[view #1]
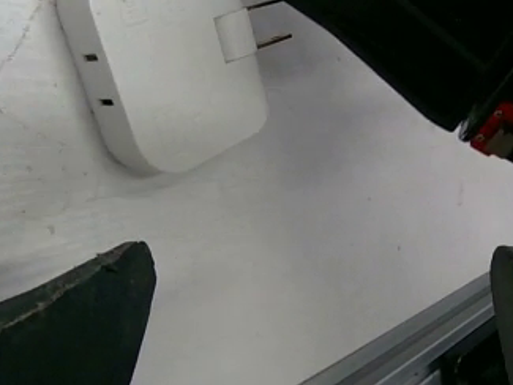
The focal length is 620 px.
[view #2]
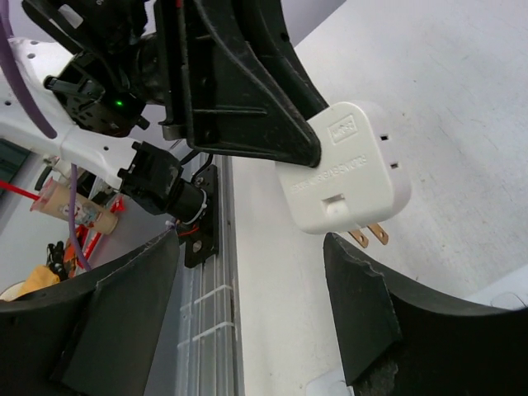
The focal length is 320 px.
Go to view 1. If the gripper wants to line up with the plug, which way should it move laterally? Left
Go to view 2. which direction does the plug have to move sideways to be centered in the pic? Left
